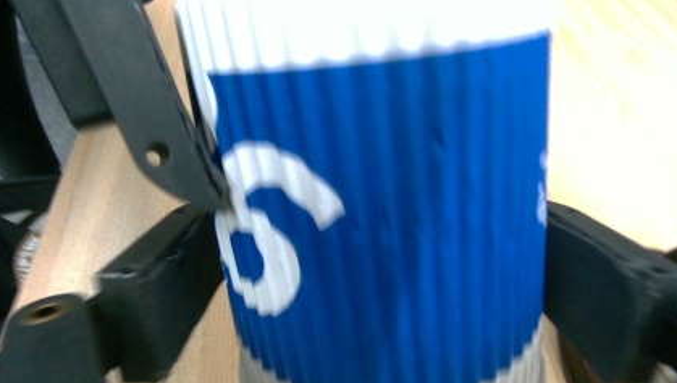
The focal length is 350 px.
Please give distance of the blue cup located at column 385, row 210 from the spot at column 54, row 251. (Unit: cm) 17.0cm
From the camera's point of view, is the spot at column 611, row 63 or the blue cup located at column 385, row 210 farther away? the spot at column 611, row 63
Which sits in front relative to the camera, the spot at column 658, row 50 or the spot at column 15, row 139? the spot at column 658, row 50
Next: the spot at column 315, row 133 or the spot at column 606, row 117, which is closer to the camera? the spot at column 315, row 133
Between the spot at column 579, row 264 and the spot at column 606, row 117, what's the distance? (Unit: cm) 23.8cm
